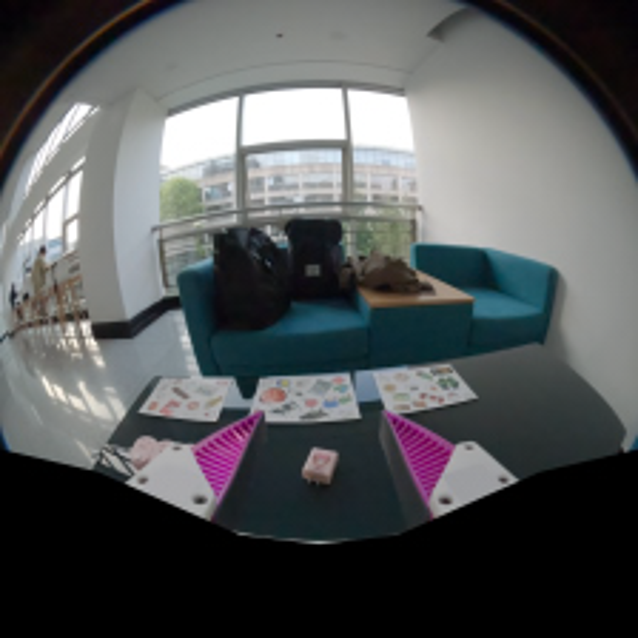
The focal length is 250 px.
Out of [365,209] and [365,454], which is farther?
[365,209]

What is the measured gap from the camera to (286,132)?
2354 millimetres

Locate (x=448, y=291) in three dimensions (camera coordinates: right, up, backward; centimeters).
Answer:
(55.8, 11.4, -97.5)

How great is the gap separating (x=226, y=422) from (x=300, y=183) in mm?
2838

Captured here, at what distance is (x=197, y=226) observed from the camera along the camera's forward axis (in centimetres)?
260.4

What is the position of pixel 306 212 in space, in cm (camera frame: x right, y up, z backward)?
(-15.5, 121.3, -267.5)

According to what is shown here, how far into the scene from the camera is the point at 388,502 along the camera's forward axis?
0.257 meters

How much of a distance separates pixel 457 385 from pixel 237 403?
18.93 inches

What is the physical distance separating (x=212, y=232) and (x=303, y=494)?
2.966m

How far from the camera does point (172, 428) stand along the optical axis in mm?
390

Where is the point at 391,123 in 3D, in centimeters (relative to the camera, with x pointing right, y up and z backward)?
(90.0, 243.1, -229.0)

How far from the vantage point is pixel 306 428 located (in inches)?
16.26

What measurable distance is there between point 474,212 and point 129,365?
3.008 m

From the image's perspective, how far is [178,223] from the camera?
8.290ft

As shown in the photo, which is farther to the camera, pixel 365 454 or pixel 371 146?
pixel 371 146

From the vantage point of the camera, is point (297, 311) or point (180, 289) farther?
point (297, 311)

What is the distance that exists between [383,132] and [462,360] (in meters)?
2.999

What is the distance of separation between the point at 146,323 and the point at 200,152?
219.0cm

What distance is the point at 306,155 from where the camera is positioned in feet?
8.227

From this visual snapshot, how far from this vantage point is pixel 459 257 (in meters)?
1.449

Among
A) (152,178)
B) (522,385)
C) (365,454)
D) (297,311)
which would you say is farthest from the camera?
(152,178)

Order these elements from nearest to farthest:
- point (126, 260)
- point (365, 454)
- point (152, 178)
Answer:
1. point (365, 454)
2. point (126, 260)
3. point (152, 178)

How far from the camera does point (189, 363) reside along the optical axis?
1.579 metres
